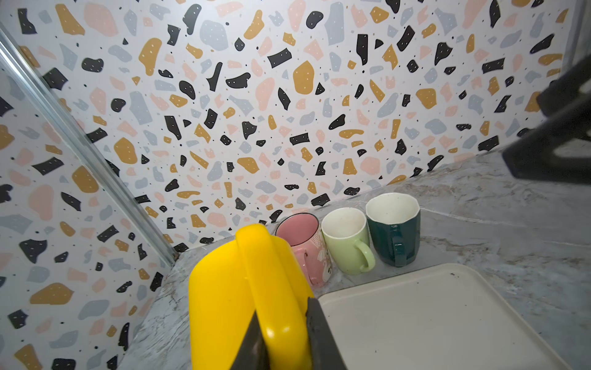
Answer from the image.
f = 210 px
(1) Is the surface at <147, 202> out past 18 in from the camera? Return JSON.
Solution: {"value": true}
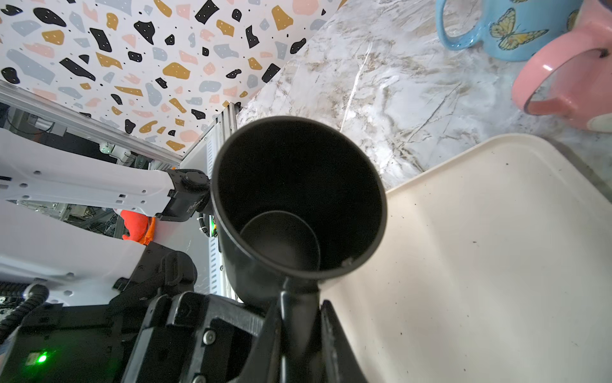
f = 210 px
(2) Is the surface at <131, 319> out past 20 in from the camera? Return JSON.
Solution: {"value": false}
